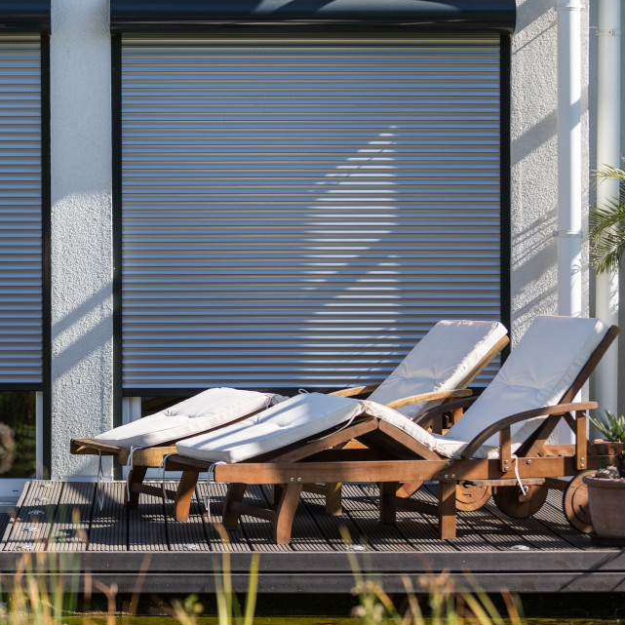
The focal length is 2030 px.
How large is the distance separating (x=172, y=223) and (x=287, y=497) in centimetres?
445

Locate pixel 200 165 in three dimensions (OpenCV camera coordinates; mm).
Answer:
(-711, -933, 12902)

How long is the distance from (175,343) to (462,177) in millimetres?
2135

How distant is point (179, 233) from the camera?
1288 cm

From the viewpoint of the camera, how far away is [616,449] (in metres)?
8.83

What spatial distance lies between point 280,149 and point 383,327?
1314 millimetres

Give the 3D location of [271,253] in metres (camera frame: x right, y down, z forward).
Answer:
(-0.26, -0.38, 12.92)

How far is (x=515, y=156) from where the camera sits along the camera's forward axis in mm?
13037

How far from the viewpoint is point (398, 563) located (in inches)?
325

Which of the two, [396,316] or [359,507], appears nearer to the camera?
[359,507]

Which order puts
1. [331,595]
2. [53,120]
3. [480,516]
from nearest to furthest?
[331,595]
[480,516]
[53,120]

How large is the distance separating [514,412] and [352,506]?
1423 millimetres

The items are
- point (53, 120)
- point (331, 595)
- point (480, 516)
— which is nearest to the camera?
point (331, 595)

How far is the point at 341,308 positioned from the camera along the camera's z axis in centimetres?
1299

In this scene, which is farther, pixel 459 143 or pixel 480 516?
pixel 459 143

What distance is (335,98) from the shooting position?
42.7ft

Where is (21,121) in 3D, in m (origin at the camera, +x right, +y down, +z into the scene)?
(-1.82, -1.20, 12.78)

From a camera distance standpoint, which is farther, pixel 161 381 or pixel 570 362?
pixel 161 381

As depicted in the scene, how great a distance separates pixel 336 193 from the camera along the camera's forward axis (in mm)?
13012

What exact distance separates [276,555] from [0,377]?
16.0 feet

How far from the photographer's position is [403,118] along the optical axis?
13.1 metres

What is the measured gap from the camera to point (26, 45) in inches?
502

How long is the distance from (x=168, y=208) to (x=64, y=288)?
2.73 ft
